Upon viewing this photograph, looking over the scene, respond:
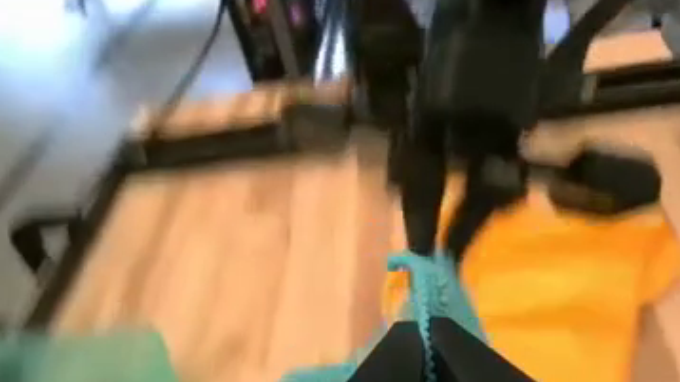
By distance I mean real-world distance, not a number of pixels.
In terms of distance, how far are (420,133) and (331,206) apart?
39.7 cm

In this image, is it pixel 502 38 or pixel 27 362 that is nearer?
pixel 502 38

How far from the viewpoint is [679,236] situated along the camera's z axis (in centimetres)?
55.1

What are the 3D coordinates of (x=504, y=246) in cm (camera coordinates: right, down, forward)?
(14.7, 4.9, 54.1)

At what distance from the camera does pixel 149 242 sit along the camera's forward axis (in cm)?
71.3

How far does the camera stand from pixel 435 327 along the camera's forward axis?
0.321 ft

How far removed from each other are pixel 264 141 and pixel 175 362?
336 millimetres

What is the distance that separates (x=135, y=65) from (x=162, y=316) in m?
3.051

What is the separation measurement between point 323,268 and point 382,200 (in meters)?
0.115

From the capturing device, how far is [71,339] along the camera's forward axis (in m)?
0.535

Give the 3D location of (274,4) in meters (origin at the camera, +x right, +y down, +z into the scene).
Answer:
(-0.217, -0.622, 2.134)

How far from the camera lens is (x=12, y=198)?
2.601m

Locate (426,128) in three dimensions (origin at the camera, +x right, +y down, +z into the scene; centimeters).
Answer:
(4.3, -3.0, 30.3)

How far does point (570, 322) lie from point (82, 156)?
2.632m

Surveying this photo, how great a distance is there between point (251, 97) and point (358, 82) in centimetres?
22.6

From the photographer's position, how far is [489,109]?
0.956 ft

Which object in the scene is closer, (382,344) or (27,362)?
(382,344)

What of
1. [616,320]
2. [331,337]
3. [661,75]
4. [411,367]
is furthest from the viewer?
[661,75]

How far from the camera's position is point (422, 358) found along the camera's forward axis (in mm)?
87

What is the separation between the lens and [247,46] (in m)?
2.691

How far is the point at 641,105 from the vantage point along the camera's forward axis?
0.725 metres

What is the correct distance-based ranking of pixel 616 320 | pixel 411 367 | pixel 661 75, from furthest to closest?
pixel 661 75 → pixel 616 320 → pixel 411 367

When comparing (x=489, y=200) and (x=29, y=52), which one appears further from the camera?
(x=29, y=52)
